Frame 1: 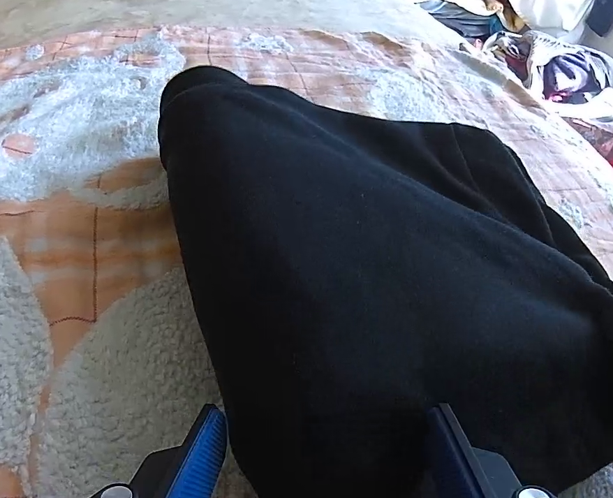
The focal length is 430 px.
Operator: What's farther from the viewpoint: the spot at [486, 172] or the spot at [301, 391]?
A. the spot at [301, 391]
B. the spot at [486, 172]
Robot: B.
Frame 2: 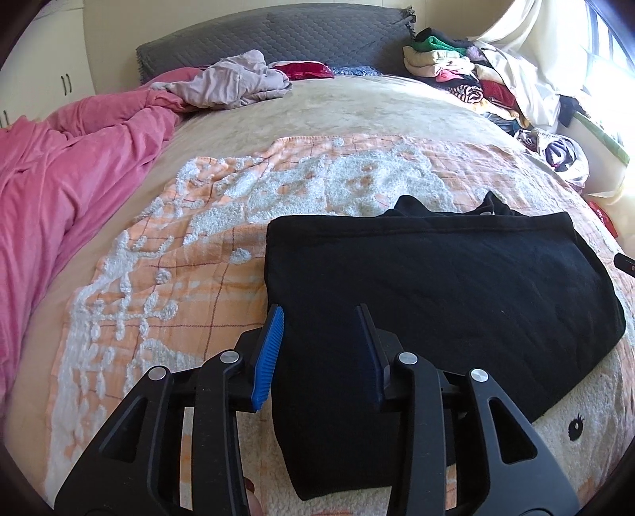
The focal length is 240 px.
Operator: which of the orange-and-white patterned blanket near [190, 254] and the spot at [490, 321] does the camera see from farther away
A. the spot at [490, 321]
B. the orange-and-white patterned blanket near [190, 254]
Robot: B.
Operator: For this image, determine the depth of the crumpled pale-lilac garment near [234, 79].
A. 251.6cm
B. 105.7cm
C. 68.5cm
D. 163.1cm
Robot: C.
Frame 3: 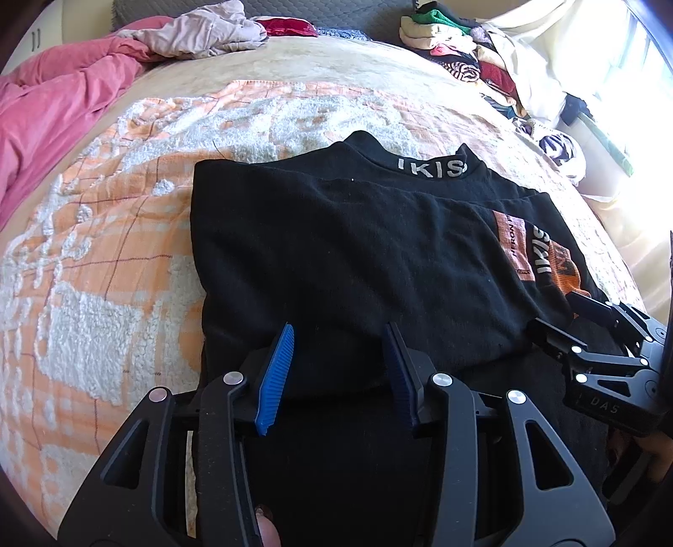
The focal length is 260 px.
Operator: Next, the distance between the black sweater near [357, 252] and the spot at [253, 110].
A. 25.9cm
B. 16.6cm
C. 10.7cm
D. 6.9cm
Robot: A.
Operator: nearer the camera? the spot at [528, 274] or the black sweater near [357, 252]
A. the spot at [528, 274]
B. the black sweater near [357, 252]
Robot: B.
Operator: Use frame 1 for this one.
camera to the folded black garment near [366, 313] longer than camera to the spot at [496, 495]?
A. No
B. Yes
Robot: B.
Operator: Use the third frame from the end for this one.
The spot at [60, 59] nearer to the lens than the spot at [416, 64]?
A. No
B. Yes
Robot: B.
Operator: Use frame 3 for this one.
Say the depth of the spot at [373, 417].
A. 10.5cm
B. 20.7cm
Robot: A.
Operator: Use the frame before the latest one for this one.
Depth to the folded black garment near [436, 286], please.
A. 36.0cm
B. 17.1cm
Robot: B.
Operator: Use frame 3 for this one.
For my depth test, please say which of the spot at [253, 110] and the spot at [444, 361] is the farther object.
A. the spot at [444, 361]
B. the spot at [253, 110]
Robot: B.
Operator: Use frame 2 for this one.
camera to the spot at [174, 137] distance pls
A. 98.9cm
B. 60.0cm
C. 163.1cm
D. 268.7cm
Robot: B.
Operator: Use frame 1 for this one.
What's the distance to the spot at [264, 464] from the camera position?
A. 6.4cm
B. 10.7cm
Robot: B.
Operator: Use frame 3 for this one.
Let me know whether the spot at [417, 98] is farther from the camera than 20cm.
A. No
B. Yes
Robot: B.
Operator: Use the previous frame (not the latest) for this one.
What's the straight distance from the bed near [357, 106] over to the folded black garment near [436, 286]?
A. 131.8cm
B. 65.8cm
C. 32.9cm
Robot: B.
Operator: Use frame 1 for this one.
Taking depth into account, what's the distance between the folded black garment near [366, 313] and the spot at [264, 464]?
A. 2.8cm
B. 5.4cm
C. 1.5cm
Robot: B.
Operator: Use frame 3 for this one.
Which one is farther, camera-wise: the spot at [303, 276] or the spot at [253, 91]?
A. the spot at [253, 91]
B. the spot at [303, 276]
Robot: A.
